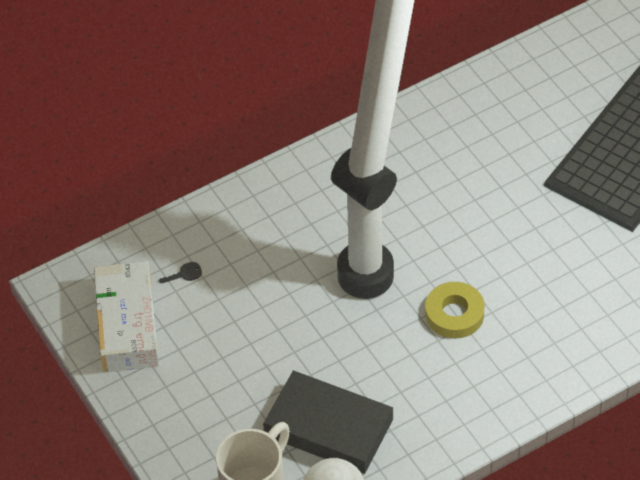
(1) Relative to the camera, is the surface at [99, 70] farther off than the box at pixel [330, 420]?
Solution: Yes
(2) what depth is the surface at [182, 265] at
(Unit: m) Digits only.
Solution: 2.91
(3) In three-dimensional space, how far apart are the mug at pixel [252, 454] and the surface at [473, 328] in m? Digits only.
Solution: 0.32
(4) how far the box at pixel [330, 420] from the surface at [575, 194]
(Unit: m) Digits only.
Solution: 0.46
